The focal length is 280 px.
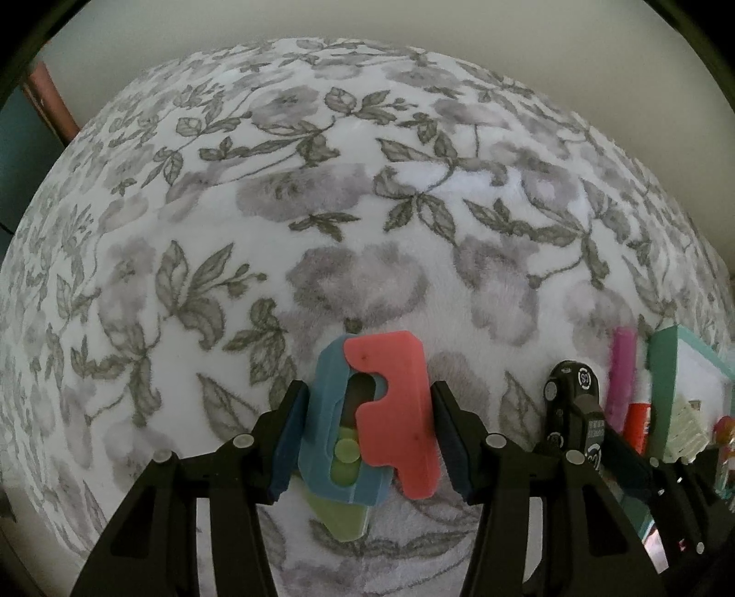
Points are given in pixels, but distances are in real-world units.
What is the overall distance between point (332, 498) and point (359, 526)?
0.022 m

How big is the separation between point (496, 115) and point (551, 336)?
0.199 m

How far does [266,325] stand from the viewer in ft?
0.435

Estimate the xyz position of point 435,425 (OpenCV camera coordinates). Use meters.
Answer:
(0.028, 0.044, 0.105)

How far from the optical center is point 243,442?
0.076 metres

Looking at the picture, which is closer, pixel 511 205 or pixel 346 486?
pixel 346 486

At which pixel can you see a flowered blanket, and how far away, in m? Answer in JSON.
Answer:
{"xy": [321, 220], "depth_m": 0.148}

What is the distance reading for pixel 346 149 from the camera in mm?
167

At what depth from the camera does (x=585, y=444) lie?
9.2 centimetres

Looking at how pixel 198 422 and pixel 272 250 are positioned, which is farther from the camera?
pixel 272 250

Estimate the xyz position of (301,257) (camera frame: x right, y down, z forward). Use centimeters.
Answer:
(-3.4, -3.0, 14.2)

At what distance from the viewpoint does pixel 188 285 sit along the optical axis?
0.137 meters

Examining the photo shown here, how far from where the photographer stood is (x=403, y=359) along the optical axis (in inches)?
4.19

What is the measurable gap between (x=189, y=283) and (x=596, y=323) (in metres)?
0.248

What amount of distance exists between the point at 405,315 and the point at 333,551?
0.126 meters

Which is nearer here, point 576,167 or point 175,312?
point 175,312

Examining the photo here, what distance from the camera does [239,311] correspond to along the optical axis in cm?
13.4

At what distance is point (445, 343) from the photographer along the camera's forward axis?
0.132m
